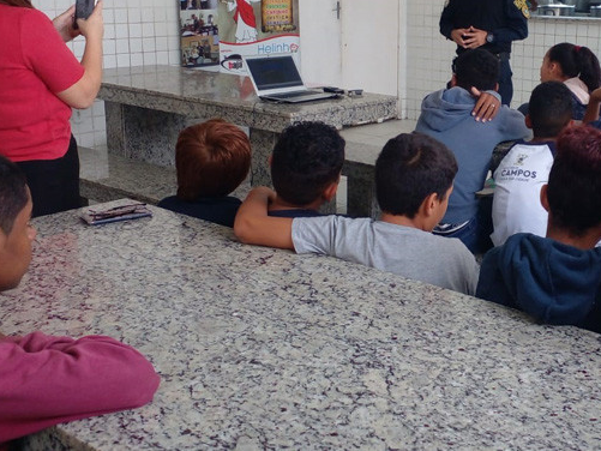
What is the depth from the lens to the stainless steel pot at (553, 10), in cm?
827.3
